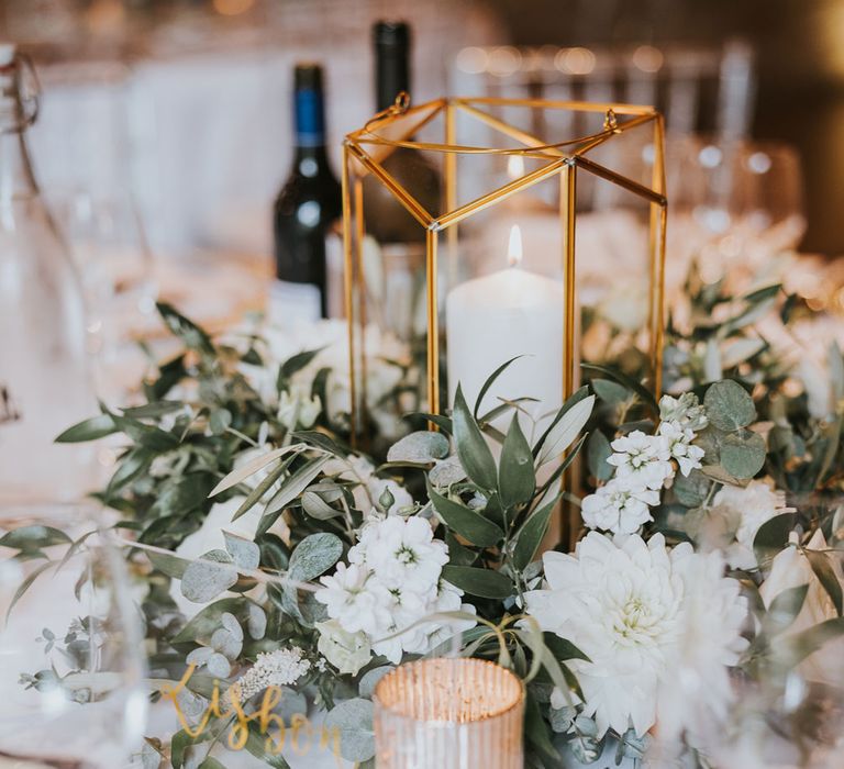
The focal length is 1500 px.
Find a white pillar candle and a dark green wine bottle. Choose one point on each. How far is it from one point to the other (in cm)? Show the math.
White pillar candle: pixel (508, 335), depth ≈ 92.6 cm
Dark green wine bottle: pixel (306, 209), depth ≈ 130.4 cm
Gap in the image plane ≈ 19.7 cm
Depth gap = 130.4 − 92.6 = 37.8 cm
Distance = √(gap in the image plane² + depth gap²) = √(19.7² + 37.8²) = 42.6 cm
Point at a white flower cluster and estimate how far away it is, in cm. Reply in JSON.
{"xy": [640, 624], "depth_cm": 81.4}
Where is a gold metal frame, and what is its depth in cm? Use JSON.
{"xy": [531, 146], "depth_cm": 96.1}
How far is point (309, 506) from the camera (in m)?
0.861
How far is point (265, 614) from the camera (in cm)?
85.7
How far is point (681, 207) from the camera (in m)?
1.891
